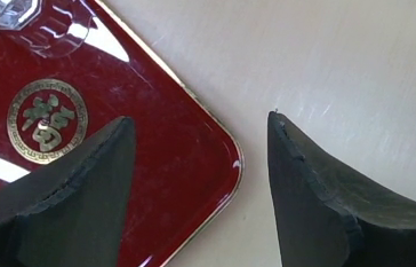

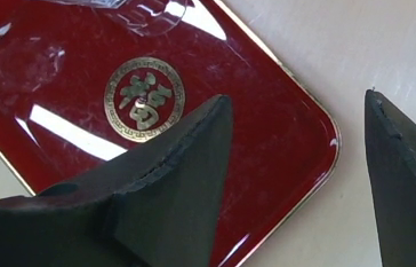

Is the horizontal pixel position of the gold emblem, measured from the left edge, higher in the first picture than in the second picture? no
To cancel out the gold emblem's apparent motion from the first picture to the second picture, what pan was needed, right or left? right
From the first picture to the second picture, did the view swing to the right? no
